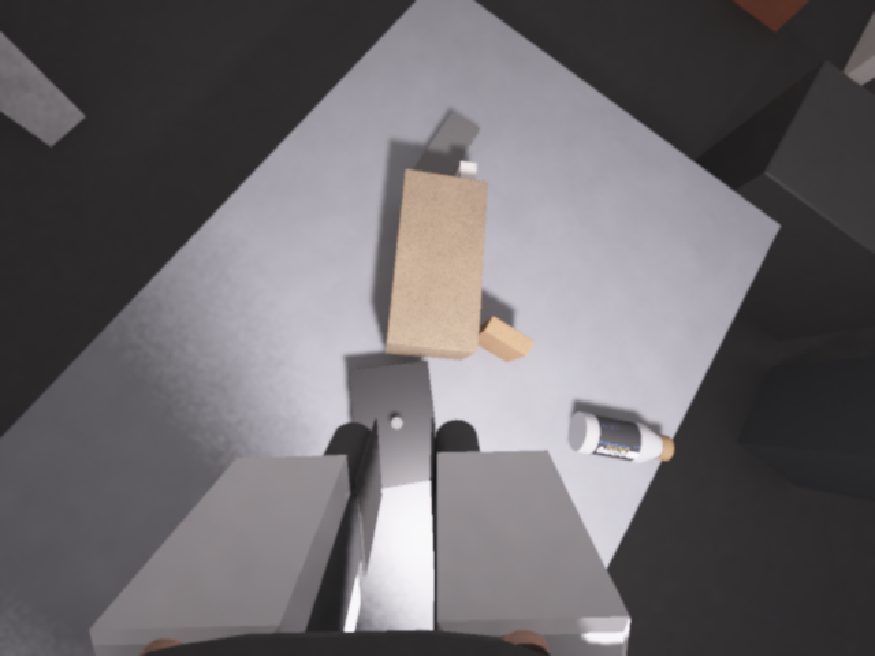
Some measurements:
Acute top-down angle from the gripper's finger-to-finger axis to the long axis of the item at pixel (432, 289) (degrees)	84 degrees
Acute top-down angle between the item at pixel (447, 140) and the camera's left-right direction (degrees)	60 degrees
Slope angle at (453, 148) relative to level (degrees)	0 degrees
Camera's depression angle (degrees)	77 degrees
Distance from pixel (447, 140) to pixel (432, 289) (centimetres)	24 cm
